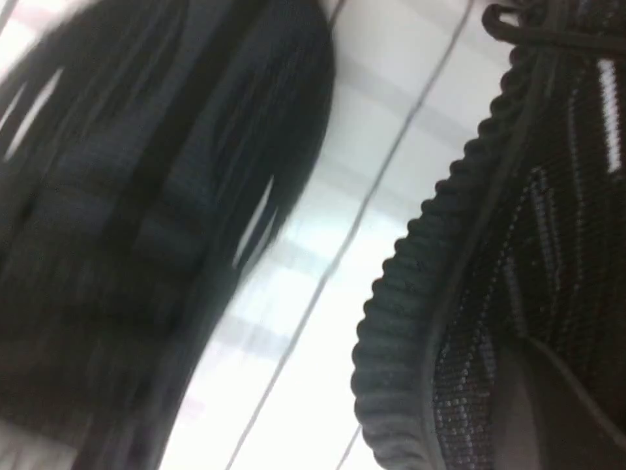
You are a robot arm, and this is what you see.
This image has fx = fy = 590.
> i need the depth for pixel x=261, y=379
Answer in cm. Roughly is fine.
26
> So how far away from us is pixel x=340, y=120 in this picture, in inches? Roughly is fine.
10
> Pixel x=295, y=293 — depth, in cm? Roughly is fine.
25
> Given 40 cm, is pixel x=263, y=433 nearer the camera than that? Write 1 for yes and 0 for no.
1
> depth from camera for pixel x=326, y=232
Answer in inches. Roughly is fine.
10
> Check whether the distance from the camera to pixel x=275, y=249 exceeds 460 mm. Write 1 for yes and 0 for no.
0
